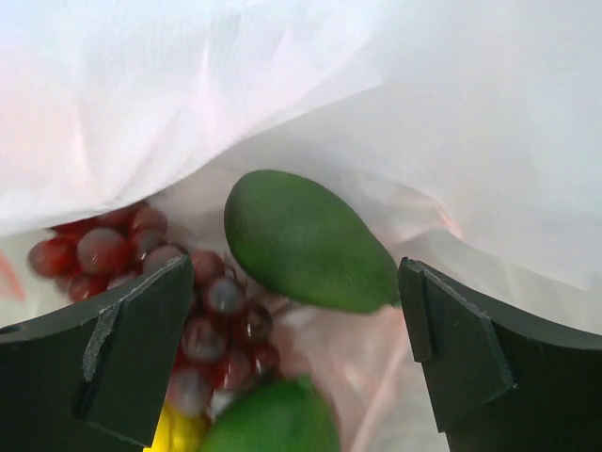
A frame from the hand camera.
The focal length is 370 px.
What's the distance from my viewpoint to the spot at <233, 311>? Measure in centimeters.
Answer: about 16.0 cm
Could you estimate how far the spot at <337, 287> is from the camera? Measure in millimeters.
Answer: about 161 mm
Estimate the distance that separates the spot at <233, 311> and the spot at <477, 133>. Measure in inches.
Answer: about 6.6 in
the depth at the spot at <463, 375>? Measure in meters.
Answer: about 0.089 m
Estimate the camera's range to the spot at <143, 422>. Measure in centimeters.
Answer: about 9.8 cm
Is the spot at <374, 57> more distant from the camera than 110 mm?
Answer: yes
